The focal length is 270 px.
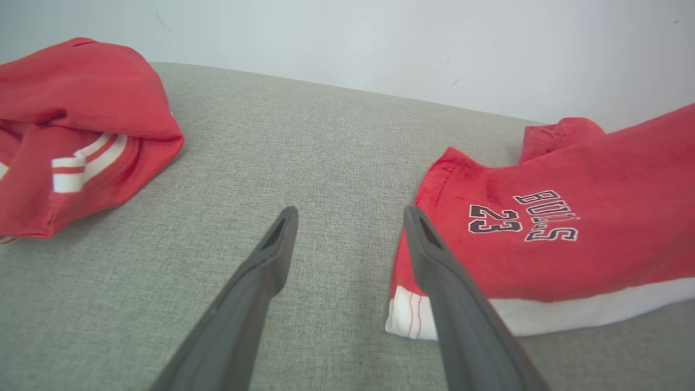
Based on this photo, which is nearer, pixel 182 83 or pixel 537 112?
pixel 182 83

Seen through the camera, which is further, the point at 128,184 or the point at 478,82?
the point at 478,82

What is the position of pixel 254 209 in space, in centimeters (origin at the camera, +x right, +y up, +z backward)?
(-6.4, -0.2, -18.1)

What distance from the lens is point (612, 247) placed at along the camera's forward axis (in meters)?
0.14

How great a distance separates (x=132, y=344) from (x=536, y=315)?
0.717ft

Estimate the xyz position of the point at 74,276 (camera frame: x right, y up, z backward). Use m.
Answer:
(-0.149, -0.038, -0.135)

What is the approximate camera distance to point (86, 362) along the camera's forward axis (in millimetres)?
113

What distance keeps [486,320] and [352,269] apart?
0.343 feet

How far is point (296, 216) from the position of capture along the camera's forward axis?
104 millimetres

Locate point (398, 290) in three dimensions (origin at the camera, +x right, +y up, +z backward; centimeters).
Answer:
(3.0, -4.8, -15.2)

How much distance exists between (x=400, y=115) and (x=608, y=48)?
544mm

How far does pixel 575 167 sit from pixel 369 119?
199 millimetres

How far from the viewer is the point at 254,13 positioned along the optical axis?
48.9 cm

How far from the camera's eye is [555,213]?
0.17 m

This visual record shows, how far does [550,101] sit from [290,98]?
602 millimetres

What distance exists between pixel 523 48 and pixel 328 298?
2.098 feet

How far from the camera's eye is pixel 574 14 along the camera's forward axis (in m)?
0.47

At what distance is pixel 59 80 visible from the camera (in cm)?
16.6

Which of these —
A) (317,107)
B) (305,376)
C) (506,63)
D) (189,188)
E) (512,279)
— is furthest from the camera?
(506,63)

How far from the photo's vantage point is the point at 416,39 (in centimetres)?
51.4

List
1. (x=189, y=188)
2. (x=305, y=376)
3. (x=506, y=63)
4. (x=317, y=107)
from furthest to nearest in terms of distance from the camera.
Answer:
1. (x=506, y=63)
2. (x=317, y=107)
3. (x=189, y=188)
4. (x=305, y=376)

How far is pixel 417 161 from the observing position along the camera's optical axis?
0.822 feet

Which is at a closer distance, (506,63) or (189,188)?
(189,188)
